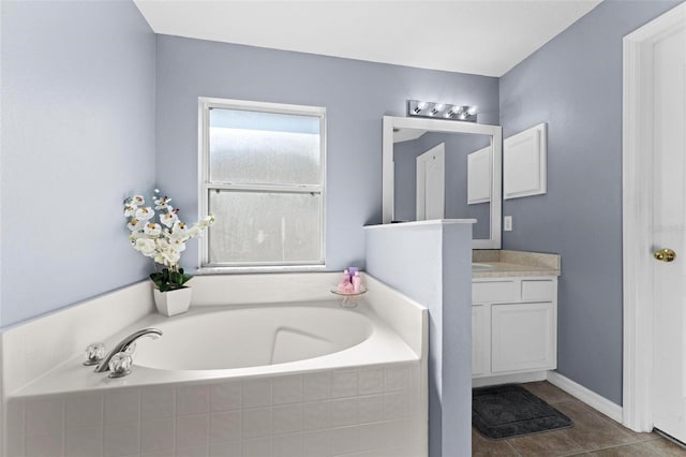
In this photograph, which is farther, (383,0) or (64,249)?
(383,0)

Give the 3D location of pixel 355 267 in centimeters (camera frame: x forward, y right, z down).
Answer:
(218, 9, 28)

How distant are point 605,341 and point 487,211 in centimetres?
116

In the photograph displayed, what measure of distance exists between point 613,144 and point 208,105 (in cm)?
245

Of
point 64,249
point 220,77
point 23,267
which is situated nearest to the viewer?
point 23,267

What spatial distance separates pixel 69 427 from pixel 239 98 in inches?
74.5

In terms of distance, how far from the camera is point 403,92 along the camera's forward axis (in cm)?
236

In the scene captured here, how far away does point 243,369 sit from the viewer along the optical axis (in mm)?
1071

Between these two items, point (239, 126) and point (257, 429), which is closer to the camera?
point (257, 429)

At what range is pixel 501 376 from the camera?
2.05 meters

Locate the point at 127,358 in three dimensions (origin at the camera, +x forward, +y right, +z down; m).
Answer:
(1.06, -0.74, 0.45)

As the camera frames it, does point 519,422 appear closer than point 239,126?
Yes

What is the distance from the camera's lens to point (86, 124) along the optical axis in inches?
51.8

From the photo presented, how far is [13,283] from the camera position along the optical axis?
962mm

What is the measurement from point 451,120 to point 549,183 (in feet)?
2.80

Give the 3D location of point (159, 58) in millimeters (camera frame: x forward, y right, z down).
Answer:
(1999, -1191, -1100)

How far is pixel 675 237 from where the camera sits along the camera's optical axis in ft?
4.85

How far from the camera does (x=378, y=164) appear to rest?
7.55 ft

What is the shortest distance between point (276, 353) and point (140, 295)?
2.76ft

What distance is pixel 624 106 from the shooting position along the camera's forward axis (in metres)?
1.61

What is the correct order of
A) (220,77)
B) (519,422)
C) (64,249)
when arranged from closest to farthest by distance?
1. (64,249)
2. (519,422)
3. (220,77)

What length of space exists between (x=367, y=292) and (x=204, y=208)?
122cm

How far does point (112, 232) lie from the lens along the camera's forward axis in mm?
1531
